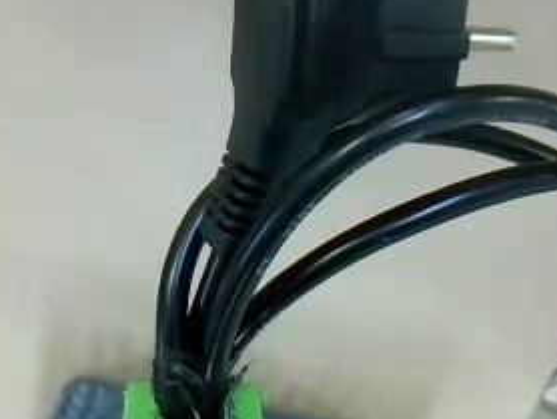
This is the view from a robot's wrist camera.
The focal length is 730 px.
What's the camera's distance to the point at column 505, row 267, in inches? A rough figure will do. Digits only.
15

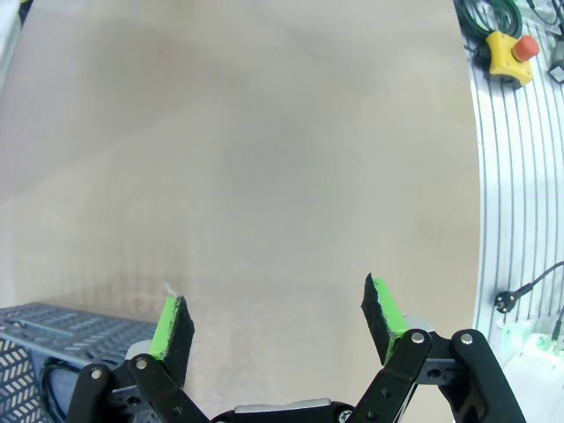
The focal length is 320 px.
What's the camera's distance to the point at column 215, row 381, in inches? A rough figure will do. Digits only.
11

